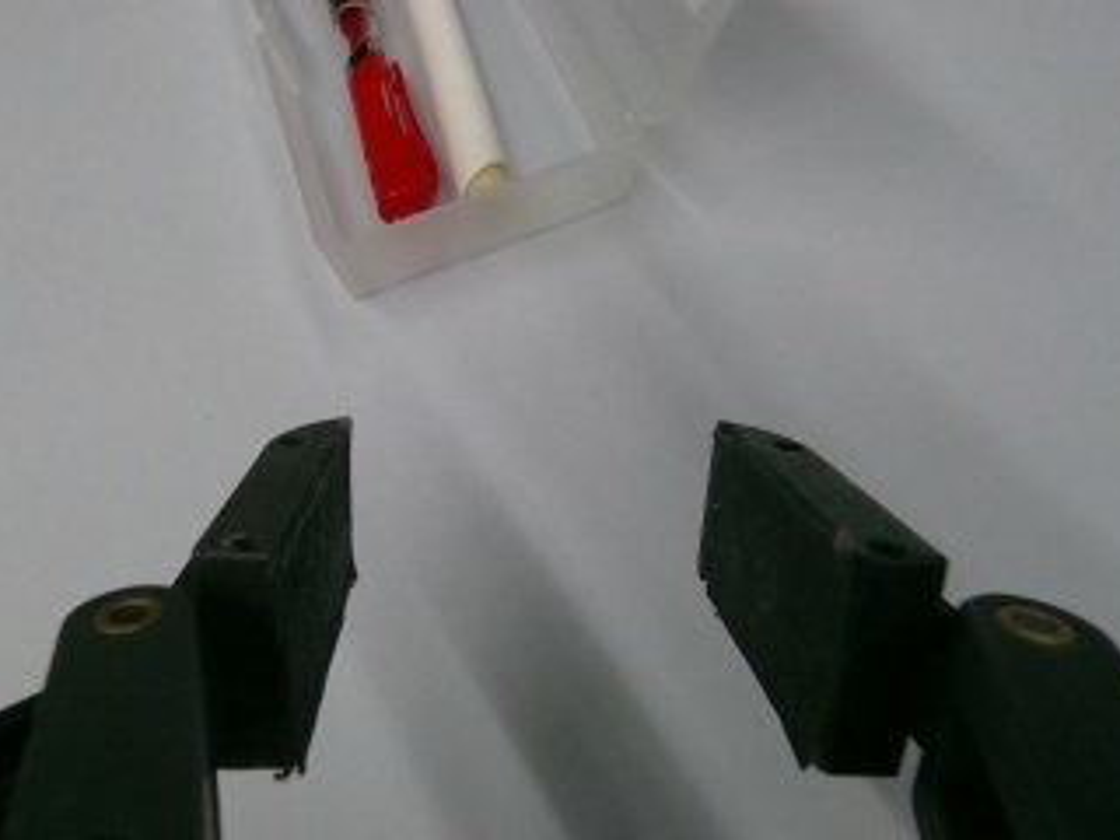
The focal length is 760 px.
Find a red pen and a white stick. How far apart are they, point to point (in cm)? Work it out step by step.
Red pen: pixel (397, 148), depth ≈ 18.1 cm
White stick: pixel (463, 113), depth ≈ 19.0 cm
Difference across the image ≈ 2.0 cm
Depth difference = 19.0 - 18.1 = 0.9 cm
Total distance = sqrt(difference across the image^2 + depth difference^2) = sqrt(2.0^2 + 0.9^2) = 2.2 cm
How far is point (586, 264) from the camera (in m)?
0.168
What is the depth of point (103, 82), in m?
0.223
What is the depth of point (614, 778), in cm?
12.8
